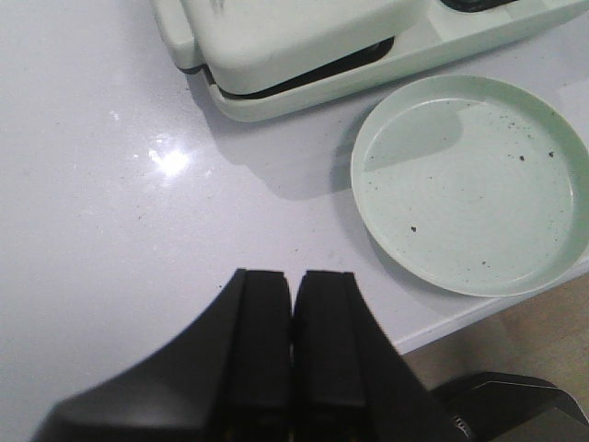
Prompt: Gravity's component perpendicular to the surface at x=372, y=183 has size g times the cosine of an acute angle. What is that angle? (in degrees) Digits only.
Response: 1

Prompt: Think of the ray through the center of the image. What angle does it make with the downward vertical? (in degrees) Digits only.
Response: 20

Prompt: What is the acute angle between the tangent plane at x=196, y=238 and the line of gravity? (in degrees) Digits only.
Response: 90

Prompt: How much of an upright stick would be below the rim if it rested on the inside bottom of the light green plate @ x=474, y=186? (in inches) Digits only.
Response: 0.6

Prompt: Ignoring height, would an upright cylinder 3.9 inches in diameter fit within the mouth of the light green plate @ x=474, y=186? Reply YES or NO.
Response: YES

